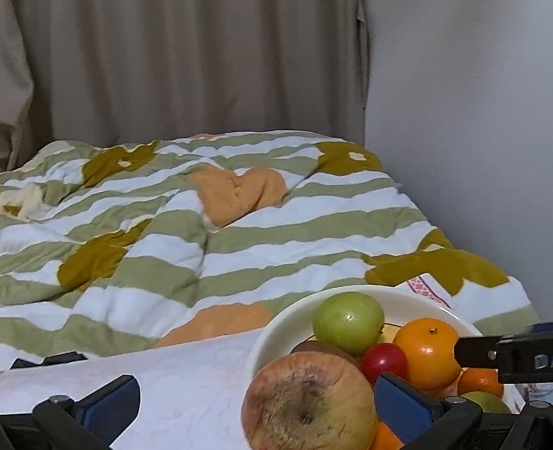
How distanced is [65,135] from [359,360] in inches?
50.28

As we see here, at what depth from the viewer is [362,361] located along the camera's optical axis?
244mm

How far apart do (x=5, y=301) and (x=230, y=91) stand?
3.251 ft

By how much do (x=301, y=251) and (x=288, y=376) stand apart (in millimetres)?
541

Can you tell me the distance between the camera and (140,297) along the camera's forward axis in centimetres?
55.1

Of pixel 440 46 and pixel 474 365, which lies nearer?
pixel 474 365

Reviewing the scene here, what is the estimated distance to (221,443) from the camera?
0.23m

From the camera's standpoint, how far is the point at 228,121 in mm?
1353

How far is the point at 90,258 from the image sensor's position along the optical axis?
0.65 metres

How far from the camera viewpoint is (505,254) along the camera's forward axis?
765 mm

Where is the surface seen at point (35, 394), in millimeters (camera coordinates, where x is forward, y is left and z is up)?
(251, 201, -132)

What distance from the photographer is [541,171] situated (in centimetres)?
63.4

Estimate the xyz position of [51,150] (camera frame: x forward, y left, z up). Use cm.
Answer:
(109.4, 72.1, 27.2)

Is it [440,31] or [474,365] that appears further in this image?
[440,31]

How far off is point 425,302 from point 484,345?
0.12 metres

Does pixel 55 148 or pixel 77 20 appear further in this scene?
pixel 55 148

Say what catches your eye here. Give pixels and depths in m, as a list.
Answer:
- pale cloth [185, 397]: 0.262 m
- big blotchy apple [309, 417]: 0.170 m
- plain wall [516, 112]: 0.672 m

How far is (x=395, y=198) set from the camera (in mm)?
847
